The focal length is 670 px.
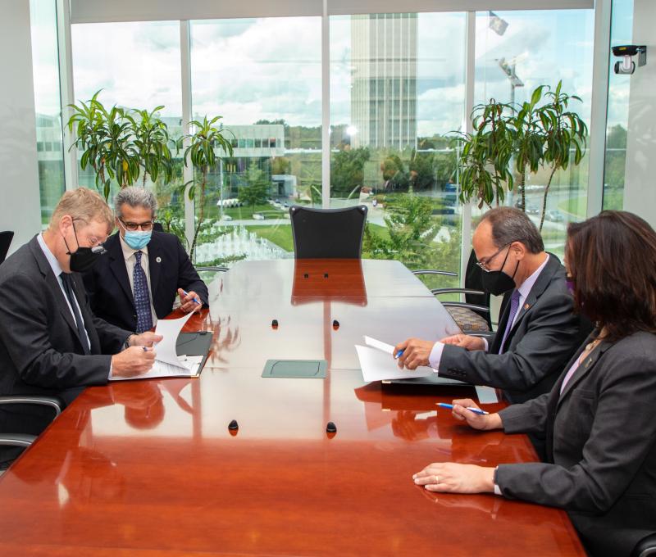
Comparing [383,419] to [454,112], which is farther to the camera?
[454,112]

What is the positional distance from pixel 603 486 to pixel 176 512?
0.98m

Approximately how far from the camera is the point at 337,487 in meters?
1.58

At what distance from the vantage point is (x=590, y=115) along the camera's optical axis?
282 inches

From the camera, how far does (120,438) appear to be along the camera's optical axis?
1.86 m

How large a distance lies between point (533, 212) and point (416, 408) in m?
5.74

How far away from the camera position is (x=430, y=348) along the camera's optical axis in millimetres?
2342

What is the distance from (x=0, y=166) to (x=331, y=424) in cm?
562

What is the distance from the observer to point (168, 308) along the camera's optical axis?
4086 mm

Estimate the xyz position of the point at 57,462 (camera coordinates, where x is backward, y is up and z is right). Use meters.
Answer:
(-1.71, -0.47, -0.69)

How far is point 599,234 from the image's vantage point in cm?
177

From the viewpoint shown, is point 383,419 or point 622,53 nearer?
point 383,419

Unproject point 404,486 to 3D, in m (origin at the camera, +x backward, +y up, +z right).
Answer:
(-1.59, -0.50, 0.18)

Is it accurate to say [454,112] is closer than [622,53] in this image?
No

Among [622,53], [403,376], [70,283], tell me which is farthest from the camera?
[622,53]

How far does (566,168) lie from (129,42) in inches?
197

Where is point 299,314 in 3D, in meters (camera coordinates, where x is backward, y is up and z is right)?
(-3.53, -0.19, -0.15)

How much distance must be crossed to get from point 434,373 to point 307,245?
3.78 metres

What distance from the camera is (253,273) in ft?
16.6

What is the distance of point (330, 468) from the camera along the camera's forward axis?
1.69 metres

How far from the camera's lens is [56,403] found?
2.30 meters

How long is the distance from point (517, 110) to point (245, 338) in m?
5.20

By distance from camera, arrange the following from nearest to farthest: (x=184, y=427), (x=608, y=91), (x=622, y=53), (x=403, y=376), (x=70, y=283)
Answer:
(x=184, y=427)
(x=403, y=376)
(x=70, y=283)
(x=622, y=53)
(x=608, y=91)
